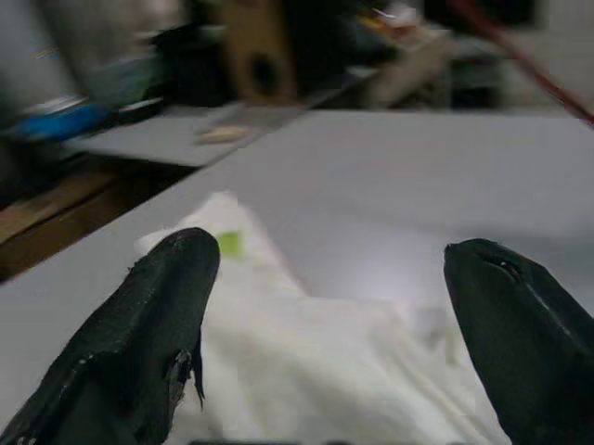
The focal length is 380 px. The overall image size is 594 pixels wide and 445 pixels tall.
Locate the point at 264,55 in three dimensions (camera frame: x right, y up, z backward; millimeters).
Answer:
(-79, 404, -887)

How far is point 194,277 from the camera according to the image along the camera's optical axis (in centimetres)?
8.7

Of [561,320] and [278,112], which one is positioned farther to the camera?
[278,112]

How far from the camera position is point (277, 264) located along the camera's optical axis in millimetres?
427

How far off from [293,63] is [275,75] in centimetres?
5.6

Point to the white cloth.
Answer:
(316, 352)

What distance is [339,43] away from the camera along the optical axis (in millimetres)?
954

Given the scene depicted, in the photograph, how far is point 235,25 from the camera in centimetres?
89.3

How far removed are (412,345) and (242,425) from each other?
13.0 cm

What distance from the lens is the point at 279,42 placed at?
84.4cm

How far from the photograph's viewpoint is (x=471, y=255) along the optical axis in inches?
3.38

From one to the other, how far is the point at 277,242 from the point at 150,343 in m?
0.396

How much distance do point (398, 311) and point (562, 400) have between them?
0.264 m

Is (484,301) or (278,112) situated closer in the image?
(484,301)

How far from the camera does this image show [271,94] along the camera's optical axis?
933 millimetres

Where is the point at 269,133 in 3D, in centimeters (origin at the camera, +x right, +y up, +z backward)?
(-5.9, 19.8, -80.3)

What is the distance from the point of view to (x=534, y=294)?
70 millimetres

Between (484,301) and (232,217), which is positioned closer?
(484,301)
